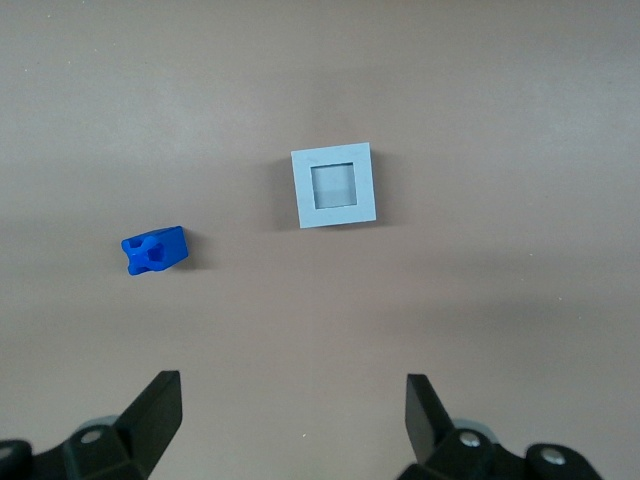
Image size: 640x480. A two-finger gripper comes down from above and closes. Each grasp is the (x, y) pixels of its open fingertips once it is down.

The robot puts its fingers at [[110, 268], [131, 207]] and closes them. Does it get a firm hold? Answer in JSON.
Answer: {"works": false, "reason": "slips"}

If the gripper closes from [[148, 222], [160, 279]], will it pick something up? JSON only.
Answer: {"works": true}

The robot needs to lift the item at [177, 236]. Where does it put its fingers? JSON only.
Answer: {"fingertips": [[131, 276], [169, 227]]}

